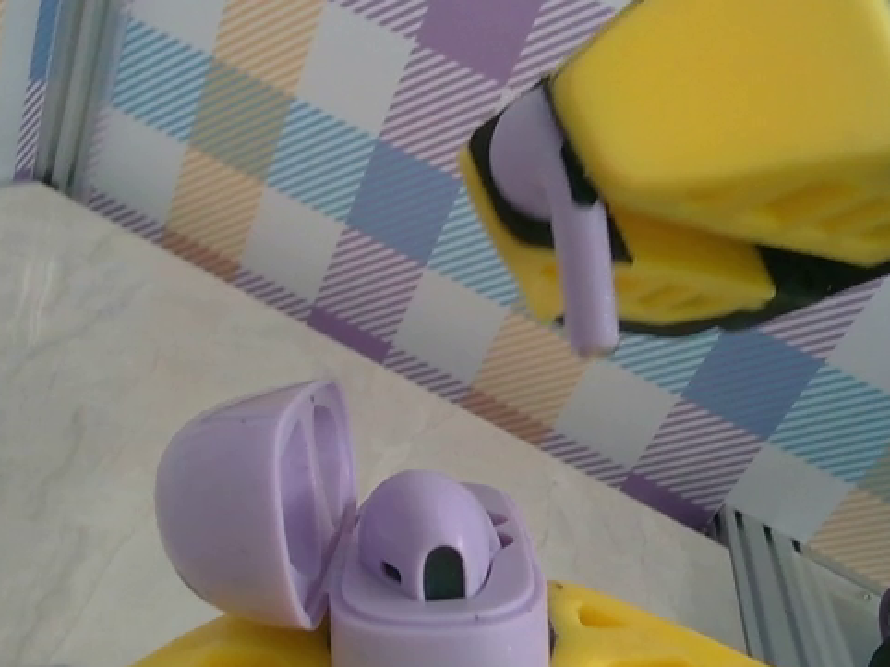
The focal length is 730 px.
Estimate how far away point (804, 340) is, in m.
0.623
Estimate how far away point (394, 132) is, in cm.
65.3
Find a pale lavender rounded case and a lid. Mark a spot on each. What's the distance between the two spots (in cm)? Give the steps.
Pale lavender rounded case: pixel (425, 577), depth ≈ 6.1 cm
Lid: pixel (257, 497), depth ≈ 6.0 cm
Offset in the image plane ≈ 1.5 cm
Depth offset = 6.1 - 6.0 = 0.1 cm
Straight-line distance = √(offset in the image plane² + depth offset²) = √(1.5² + 0.1²) = 1.5 cm
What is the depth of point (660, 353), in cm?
65.9
